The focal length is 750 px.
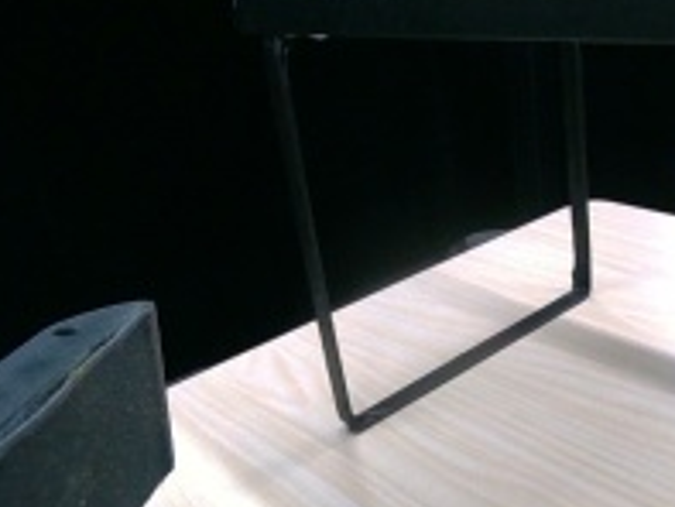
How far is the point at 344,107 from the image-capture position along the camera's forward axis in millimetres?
1275

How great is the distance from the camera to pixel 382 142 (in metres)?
1.30

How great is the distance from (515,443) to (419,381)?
7.7 centimetres

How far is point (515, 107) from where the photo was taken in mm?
1273

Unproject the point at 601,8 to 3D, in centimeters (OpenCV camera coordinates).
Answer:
(6.8, -6.3, 18.6)

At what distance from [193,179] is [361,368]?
89.4 centimetres

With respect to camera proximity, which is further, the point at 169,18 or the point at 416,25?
the point at 169,18

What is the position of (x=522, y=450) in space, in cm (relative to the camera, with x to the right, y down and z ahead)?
(9.1, 9.6, 35.3)

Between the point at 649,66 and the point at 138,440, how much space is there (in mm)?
1325

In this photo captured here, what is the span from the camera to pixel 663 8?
17.2 centimetres

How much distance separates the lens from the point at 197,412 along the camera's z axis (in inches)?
17.21

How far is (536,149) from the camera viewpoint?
4.252ft

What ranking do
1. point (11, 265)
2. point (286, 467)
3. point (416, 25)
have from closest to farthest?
point (416, 25) < point (286, 467) < point (11, 265)

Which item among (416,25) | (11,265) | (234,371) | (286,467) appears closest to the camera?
(416,25)

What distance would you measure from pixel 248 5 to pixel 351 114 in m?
0.97

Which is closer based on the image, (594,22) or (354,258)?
(594,22)

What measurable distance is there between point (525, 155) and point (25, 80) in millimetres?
790

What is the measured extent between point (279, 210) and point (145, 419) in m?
1.29

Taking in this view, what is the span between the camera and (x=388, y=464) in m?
0.36

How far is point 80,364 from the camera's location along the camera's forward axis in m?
0.08

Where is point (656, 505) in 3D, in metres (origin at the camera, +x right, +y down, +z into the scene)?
(0.137, 0.109, 0.302)

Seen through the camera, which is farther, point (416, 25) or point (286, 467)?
point (286, 467)

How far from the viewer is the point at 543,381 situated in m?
0.40
